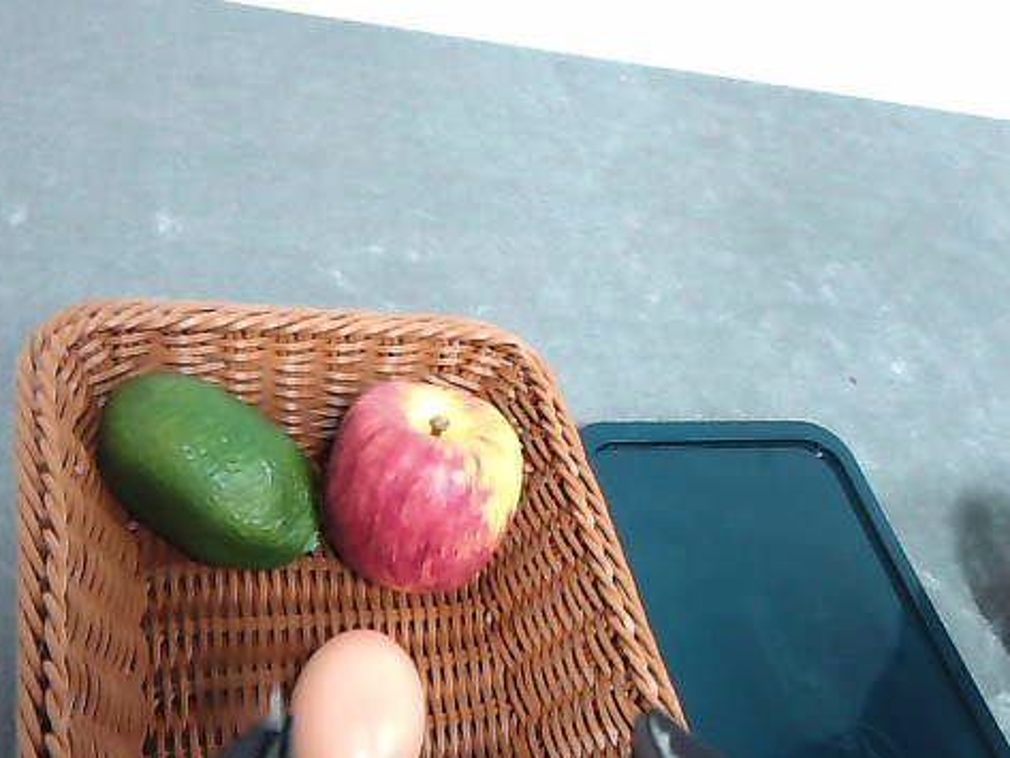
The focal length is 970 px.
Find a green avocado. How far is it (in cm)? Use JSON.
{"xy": [206, 466], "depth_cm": 32.2}
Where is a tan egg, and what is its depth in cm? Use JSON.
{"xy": [355, 724], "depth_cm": 29.8}
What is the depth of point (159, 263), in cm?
45.3
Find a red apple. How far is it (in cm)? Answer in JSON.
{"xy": [423, 483], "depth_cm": 32.5}
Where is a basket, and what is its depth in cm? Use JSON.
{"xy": [52, 532], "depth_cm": 28.9}
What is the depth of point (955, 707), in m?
0.437
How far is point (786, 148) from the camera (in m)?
0.703
